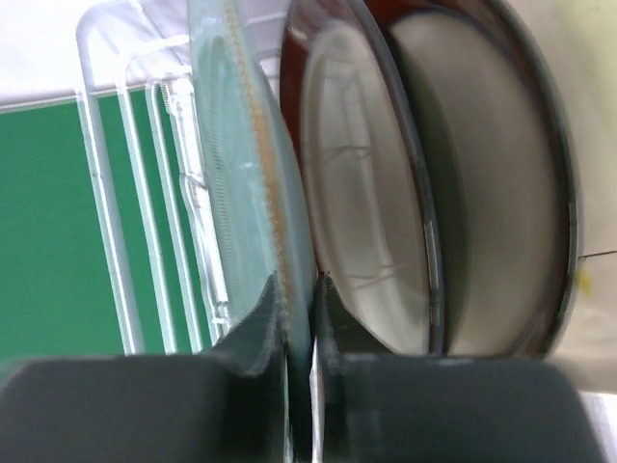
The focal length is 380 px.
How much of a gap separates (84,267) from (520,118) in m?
0.290

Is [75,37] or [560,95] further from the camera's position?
[75,37]

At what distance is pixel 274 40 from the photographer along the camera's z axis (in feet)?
0.855

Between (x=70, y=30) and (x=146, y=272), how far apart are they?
0.545 ft

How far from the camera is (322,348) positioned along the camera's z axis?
0.266 ft

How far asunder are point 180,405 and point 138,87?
31.8 centimetres

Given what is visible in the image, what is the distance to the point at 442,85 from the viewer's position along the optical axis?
15.5cm

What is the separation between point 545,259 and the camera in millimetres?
116

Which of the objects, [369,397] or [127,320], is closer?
[369,397]

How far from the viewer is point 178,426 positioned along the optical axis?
1.22 inches

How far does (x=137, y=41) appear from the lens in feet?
0.791

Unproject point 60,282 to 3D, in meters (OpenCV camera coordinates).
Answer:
(-0.181, 0.036, 0.274)

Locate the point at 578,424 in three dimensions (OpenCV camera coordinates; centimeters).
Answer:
(2.3, 1.6, 3.1)

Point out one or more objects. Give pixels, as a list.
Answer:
- dark-red rimmed plate (362,193)
- cream plate (487,222)

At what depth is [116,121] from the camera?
29.3 cm

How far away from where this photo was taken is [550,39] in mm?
163

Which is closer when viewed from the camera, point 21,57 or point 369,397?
point 369,397
